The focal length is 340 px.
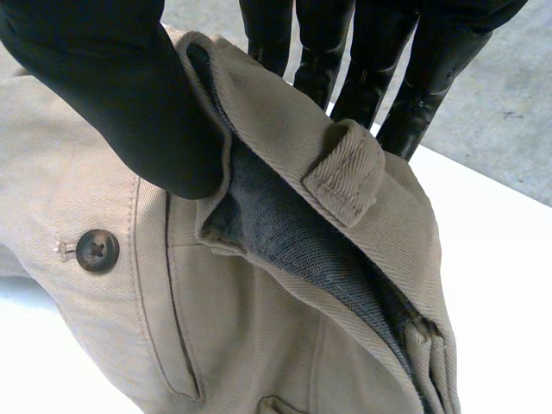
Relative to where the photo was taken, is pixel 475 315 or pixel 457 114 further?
pixel 457 114

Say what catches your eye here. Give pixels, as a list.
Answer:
- button [97, 250]

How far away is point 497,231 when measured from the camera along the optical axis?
0.446 meters

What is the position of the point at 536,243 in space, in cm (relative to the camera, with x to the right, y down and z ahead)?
(35.6, 5.3, 45.4)

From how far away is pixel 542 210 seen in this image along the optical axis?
0.561 m

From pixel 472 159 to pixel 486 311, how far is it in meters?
0.380

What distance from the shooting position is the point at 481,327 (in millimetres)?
293

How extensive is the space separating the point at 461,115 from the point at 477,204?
18.0 cm

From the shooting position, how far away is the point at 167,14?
2.521 ft

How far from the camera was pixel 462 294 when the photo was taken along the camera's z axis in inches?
12.58

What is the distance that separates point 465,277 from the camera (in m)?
0.341

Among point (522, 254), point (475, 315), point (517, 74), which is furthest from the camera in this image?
point (517, 74)

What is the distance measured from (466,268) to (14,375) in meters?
0.391

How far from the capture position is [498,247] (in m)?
0.411

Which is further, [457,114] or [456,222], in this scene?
[457,114]

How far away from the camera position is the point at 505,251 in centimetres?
40.9

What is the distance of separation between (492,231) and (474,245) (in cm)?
6.8

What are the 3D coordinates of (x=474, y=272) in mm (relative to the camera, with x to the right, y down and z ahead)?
(212, 71, 354)
